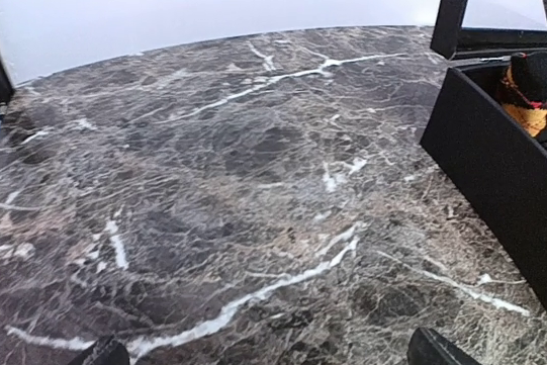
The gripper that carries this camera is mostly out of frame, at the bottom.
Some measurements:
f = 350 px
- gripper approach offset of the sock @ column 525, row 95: 13.8 cm
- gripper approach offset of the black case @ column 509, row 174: 10.9 cm
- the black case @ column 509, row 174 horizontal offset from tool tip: right by 15.8 cm
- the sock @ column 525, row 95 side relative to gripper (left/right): right
